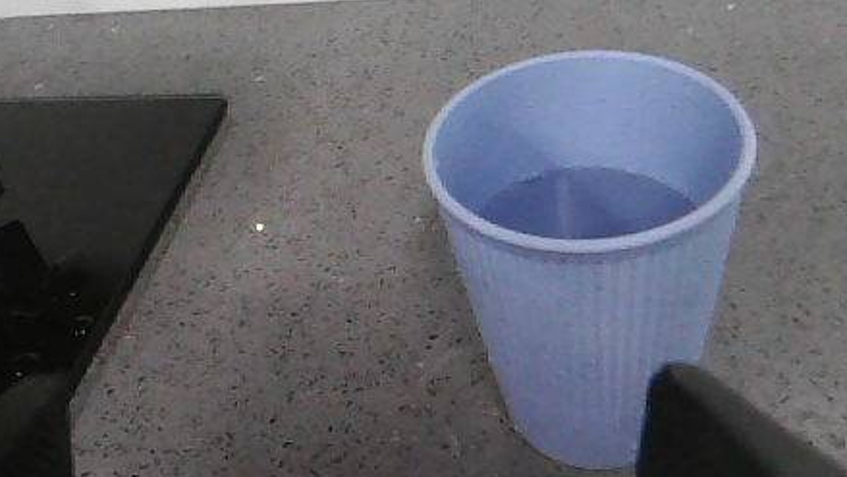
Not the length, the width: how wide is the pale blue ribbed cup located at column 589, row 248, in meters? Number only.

0.077

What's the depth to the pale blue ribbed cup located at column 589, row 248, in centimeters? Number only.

21.3

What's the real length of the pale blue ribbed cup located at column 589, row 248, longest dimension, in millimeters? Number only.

118

